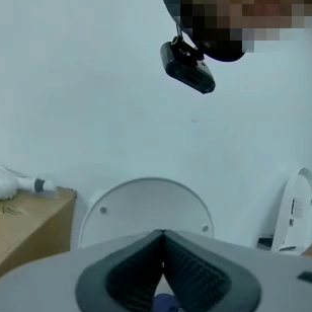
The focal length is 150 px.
Input: Work out how far the lid located at (144, 208) is from the camera's viewpoint.
Output: ~36.6 centimetres
Input: How far is the spot at pixel (252, 56) away from the lid located at (144, 208)?
Output: ~87.2 centimetres
Input: The spot at pixel (269, 118) vs the spot at pixel (51, 202): how much deeper into the scene is the first?
Output: ~22.7 centimetres
Input: State how much farther from the camera the spot at pixel (254, 95) is than the spot at pixel (116, 104).
Output: ~9.1 centimetres
Input: How far is the spot at pixel (254, 95) away from the spot at pixel (269, 118)?
Output: ~14.6 centimetres
Input: what's the gap in depth from the spot at pixel (165, 226) to the spot at pixel (252, 56)
Output: ~25.4 centimetres
